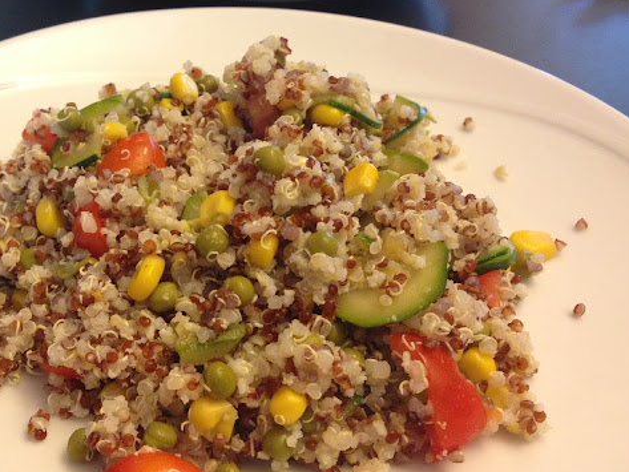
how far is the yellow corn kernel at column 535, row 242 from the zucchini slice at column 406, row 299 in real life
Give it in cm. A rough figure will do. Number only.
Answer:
6
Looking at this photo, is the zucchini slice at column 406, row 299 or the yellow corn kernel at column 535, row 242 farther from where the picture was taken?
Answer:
yellow corn kernel
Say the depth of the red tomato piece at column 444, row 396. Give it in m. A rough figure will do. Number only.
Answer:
0.23
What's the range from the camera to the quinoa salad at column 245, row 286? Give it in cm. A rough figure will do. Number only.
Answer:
24
